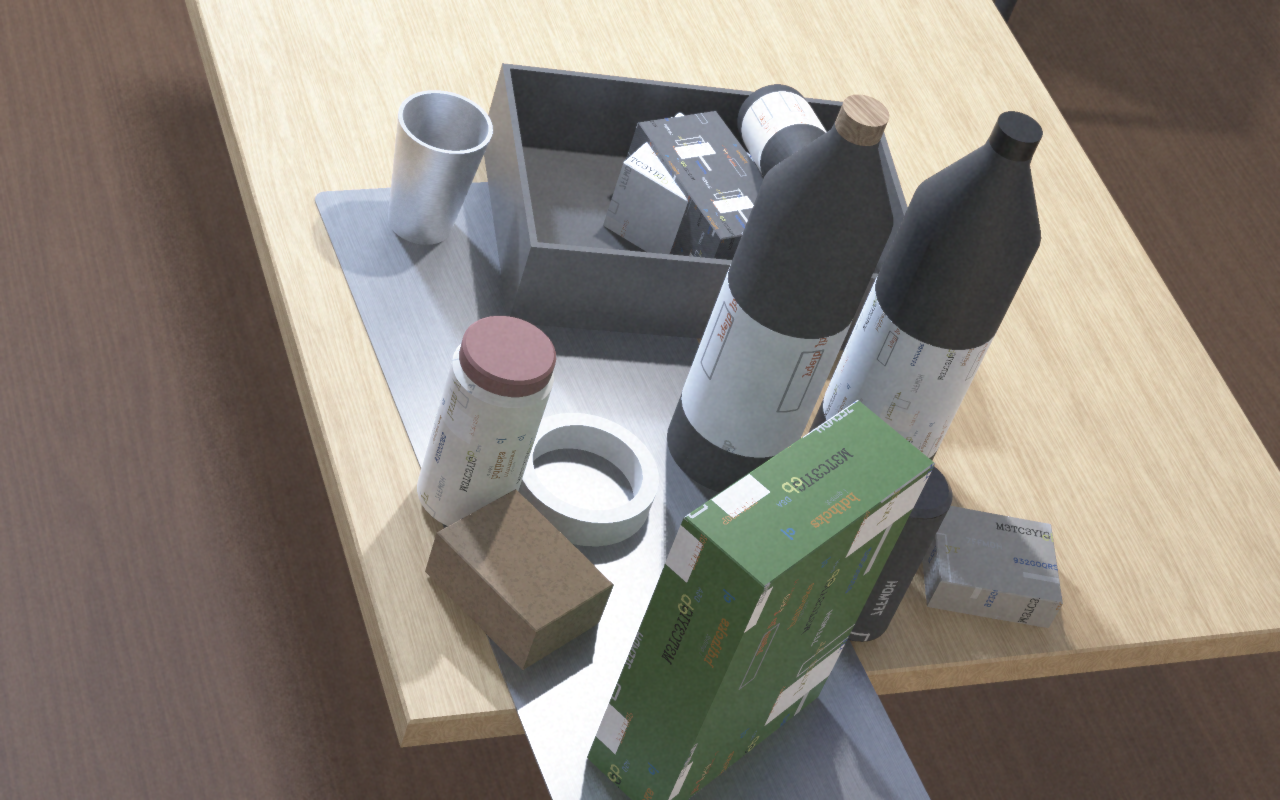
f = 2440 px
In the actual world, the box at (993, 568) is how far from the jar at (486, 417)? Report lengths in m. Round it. 0.4
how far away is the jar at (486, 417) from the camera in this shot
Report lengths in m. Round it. 1.5
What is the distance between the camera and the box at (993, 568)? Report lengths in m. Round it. 1.7
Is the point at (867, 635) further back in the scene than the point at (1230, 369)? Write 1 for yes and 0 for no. 0
